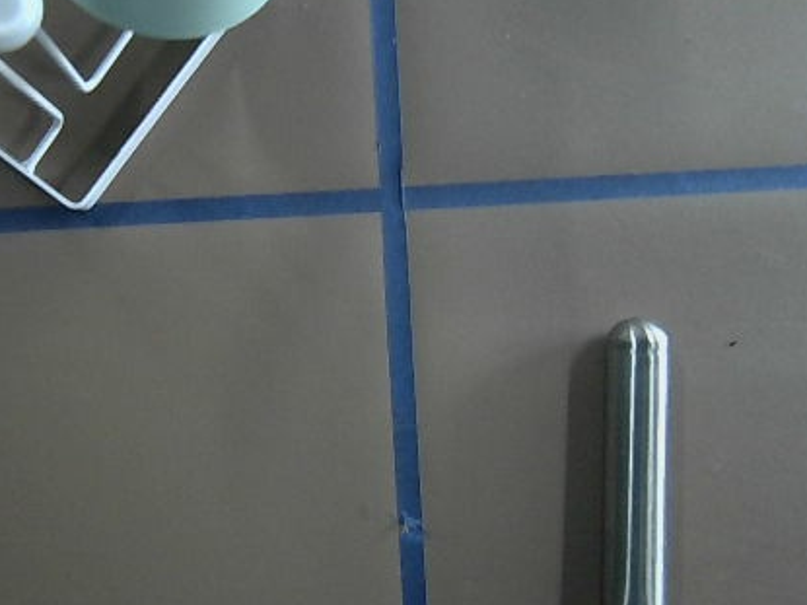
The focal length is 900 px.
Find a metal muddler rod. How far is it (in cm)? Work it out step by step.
Pixel: (638, 349)
Edge pixels: (605, 542), (665, 543)
Size in the image = sqrt((665 - 605)**2 + (543 - 542)**2) = 60 px
Physical size ~ 2.3 cm
Distance = focal length * physical size / size in the image = 900 * 2.3 / 60 = 34.5 cm
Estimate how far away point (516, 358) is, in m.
0.367
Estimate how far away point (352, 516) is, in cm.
36.8
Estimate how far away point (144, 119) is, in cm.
35.2
